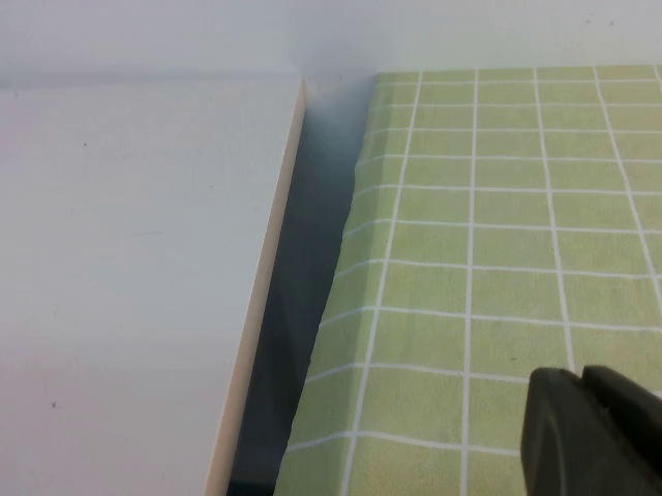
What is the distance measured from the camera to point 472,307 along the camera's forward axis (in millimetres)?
326

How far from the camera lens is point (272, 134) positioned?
1.668 feet

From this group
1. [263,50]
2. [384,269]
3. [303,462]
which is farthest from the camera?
[263,50]

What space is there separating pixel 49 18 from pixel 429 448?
0.51 meters

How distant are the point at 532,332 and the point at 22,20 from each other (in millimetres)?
523

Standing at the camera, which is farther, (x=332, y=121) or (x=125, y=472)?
(x=332, y=121)

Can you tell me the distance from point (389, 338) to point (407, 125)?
22.2cm

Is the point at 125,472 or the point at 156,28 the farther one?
the point at 156,28

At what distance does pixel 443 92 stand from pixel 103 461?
1.244ft

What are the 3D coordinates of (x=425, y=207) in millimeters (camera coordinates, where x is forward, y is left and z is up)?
(398, -63, 32)

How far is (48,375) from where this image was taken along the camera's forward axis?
0.33m

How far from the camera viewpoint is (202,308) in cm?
35.8

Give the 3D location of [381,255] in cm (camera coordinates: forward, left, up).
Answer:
(36.6, -3.2, 0.1)

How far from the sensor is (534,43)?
0.52m

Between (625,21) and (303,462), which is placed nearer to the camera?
(303,462)

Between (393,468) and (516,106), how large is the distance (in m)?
0.33

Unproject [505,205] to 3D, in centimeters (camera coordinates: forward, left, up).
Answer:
(39.2, -11.1, 3.3)

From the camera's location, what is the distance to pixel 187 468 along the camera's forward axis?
0.28 meters

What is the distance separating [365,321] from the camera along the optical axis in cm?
32.5

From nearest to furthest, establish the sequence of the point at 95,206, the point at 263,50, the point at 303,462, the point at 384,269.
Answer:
the point at 303,462
the point at 384,269
the point at 95,206
the point at 263,50

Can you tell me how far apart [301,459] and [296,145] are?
320 millimetres

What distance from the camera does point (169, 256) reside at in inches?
15.64

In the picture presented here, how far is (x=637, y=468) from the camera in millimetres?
78
